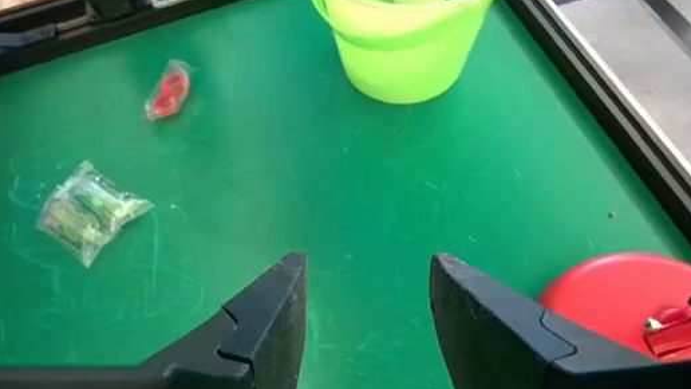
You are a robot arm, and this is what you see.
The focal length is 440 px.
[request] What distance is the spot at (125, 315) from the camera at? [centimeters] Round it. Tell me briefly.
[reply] About 31 centimeters from the camera.
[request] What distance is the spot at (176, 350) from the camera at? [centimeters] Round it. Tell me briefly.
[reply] About 6 centimeters from the camera.
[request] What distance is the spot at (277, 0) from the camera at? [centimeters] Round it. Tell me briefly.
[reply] About 45 centimeters from the camera.
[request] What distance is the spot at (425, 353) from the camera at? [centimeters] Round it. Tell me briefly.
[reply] About 29 centimeters from the camera.
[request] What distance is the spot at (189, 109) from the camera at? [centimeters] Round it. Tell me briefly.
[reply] About 40 centimeters from the camera.
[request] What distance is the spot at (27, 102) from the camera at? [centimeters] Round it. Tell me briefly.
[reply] About 41 centimeters from the camera.
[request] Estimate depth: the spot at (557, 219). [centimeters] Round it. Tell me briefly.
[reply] 32 centimeters or so.
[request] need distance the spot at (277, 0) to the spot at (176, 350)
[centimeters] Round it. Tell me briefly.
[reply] Close to 45 centimeters.
